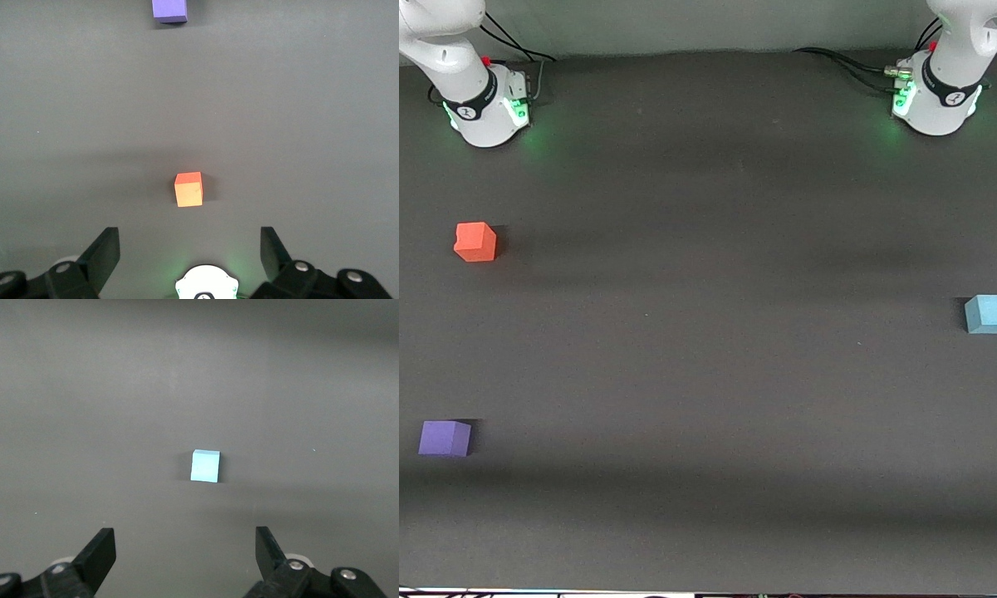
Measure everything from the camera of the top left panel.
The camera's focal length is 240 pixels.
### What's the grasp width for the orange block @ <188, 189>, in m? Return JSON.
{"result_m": 0.066}

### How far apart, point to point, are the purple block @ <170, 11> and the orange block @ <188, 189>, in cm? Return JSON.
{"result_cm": 37.4}

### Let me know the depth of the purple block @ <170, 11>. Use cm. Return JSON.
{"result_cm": 45.1}

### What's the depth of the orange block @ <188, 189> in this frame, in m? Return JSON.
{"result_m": 0.567}

